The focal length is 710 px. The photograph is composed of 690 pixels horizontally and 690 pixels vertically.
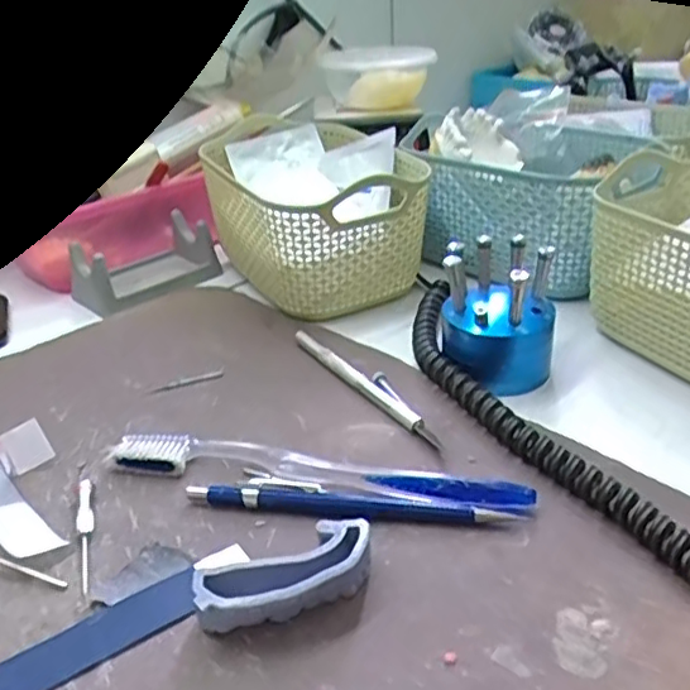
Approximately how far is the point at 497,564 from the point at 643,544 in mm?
57

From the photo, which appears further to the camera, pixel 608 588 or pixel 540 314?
pixel 540 314

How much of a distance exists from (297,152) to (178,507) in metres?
0.317

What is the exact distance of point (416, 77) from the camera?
0.602 metres

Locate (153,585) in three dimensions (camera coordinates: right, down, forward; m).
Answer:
(-0.072, 0.090, 0.267)

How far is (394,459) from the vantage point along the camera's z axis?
0.326 m

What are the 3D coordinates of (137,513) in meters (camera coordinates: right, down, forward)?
(-0.089, 0.072, 0.304)

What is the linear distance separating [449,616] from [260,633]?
0.066 meters

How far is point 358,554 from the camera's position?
25.1 cm

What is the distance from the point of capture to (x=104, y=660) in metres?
0.241

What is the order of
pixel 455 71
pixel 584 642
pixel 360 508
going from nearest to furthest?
pixel 584 642
pixel 360 508
pixel 455 71

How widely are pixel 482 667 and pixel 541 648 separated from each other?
22 mm

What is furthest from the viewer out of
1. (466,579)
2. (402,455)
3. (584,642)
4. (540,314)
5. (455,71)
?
(455,71)

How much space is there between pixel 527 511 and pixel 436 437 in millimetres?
63

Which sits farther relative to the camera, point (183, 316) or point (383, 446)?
point (183, 316)

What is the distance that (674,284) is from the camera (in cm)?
34.7

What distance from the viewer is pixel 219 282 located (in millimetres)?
509

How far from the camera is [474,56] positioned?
3.296ft

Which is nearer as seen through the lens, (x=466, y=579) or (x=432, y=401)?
(x=466, y=579)

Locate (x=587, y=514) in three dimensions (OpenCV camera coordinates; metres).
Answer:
(0.099, 0.070, 0.292)

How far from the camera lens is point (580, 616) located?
9.70 inches

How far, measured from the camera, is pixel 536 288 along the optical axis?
37.6 cm

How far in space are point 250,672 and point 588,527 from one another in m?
0.144
